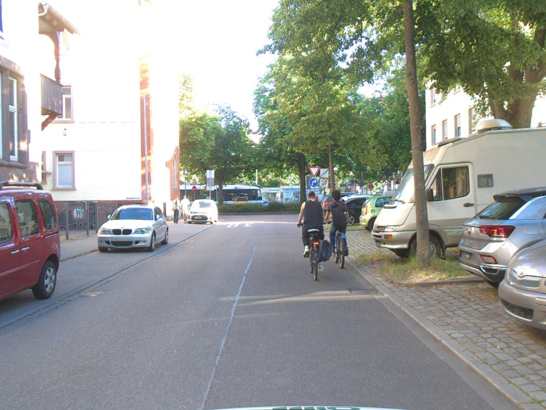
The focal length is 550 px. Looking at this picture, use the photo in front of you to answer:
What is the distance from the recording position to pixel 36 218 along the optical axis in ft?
29.7

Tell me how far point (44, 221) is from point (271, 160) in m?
45.4

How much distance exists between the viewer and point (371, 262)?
1330cm

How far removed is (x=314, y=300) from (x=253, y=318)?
1.64m

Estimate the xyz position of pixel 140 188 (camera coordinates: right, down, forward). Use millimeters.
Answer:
(-8286, -983, 34675)

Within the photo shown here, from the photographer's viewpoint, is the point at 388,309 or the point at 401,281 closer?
the point at 388,309

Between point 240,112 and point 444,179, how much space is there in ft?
152

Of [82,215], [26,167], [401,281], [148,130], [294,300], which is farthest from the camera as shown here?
[148,130]

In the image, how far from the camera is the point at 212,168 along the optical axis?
54.8 m

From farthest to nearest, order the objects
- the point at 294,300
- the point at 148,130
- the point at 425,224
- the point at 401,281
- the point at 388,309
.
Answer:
the point at 148,130 → the point at 425,224 → the point at 401,281 → the point at 294,300 → the point at 388,309

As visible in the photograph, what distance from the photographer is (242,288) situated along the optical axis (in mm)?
10006

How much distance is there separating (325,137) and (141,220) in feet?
30.4

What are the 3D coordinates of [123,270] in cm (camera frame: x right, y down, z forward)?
(-362, 149, 1340)

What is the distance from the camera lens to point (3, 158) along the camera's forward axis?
1618cm

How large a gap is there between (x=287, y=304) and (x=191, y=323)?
71.6 inches

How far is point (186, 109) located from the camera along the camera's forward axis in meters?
47.7

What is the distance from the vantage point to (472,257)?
8257 mm

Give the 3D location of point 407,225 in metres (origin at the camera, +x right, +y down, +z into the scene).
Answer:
(2.99, 0.43, 12.15)

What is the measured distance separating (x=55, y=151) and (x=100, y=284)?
25.9 m

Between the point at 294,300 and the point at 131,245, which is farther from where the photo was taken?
the point at 131,245

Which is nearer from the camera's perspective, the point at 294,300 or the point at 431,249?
the point at 294,300

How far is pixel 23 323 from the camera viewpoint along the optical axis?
784cm

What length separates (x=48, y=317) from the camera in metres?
8.11
